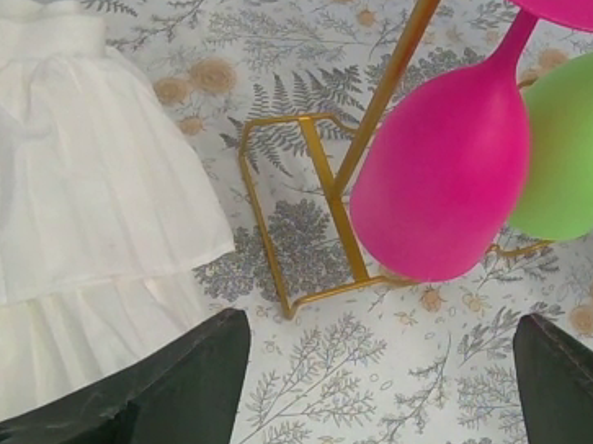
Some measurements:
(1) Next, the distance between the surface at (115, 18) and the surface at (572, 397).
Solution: ~58.5 cm.
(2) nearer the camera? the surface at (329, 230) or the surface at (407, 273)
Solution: The surface at (407, 273).
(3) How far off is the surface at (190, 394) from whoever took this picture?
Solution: ~11.1 cm.
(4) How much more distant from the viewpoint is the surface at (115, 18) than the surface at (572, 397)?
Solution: ~50.6 cm.
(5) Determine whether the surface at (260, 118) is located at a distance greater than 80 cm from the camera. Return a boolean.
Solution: False
